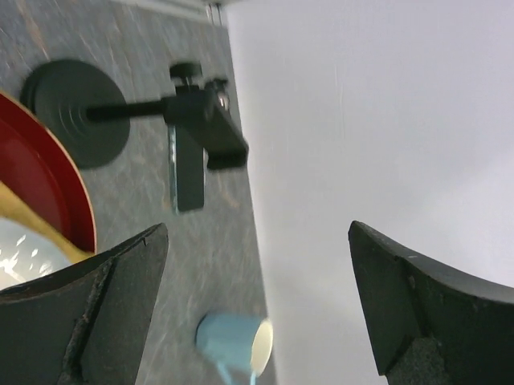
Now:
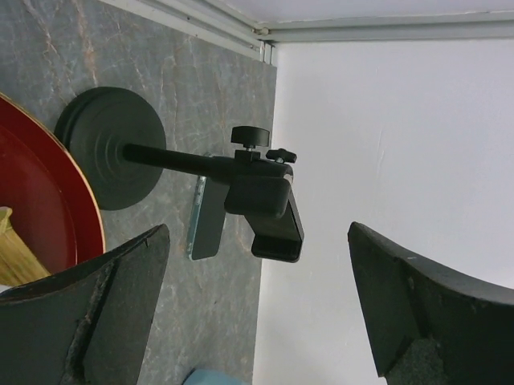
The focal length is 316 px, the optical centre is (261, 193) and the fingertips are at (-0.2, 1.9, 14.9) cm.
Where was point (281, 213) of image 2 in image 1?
[209, 114]
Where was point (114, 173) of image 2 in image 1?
[83, 135]
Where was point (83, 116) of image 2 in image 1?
[41, 86]
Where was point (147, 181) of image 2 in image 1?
[117, 141]
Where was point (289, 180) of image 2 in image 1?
[220, 95]
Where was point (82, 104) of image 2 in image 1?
[38, 76]
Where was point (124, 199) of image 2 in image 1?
[99, 159]
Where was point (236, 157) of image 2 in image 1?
[177, 93]
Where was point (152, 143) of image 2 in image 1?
[111, 103]
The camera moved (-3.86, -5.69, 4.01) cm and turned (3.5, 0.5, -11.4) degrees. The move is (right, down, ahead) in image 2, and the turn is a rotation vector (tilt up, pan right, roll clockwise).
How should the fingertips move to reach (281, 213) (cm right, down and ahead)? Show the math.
Match in image 1: (209, 114)
Lens distortion: small
Without the rotation = (209, 114) rotated by (-3.5, -0.5, 11.4) degrees = (221, 125)
Shift in y = 125 − 213 = -88 px
Pixels from centre = 125 − 193 = -68 px
Depth = (focal length × move down − pixels from centre × move ahead) ÷ shift = (316 × (-5.69) − (-68) × 4.01) ÷ (-88) = (-1798.04 − (-272.68)) ÷ (-88) = -1525.36 ÷ (-88) = 17.3 cm
Right of the camera = (x − centre x) × depth ÷ focal length = (281 − 261) × 17.3 ÷ 316 = 1.1 cm
Down from the camera = (y − centre y) × depth ÷ focal length = (213 − 193) × 17.3 ÷ 316 = 1.1 cm
Offset = (right, down, depth) − fingertips = (1.1, 1.1, 17.3) − (-0.2, 1.9, 14.9) = (1.3, -0.8, 2.4) cm
If I closed now, would that point be between the fingertips? no
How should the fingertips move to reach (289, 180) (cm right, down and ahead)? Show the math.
Match in image 1: (220, 95)
Lens distortion: small
Without the rotation = (220, 95) rotated by (-3.5, -0.5, 11.4) degrees = (236, 109)
Shift in y = 109 − 180 = -71 px
Pixels from centre = 109 − 193 = -84 px
Depth = (focal length × move down − pixels from centre × move ahead) ÷ shift = (316 × (-5.69) − (-84) × 4.01) ÷ (-71) = (-1798.04 − (-336.84)) ÷ (-71) = -1461.2 ÷ (-71) = 20.6 cm
Right of the camera = (x − centre x) × depth ÷ focal length = (289 − 261) × 20.6 ÷ 316 = 1.8 cm
Down from the camera = (y − centre y) × depth ÷ focal length = (180 − 193) × 20.6 ÷ 316 = -0.8 cm
Offset = (right, down, depth) − fingertips = (1.8, -0.8, 20.6) − (-0.2, 1.9, 14.9) = (2.0, -2.7, 5.7) cm
If I closed now, would that point be between the fingertips? no
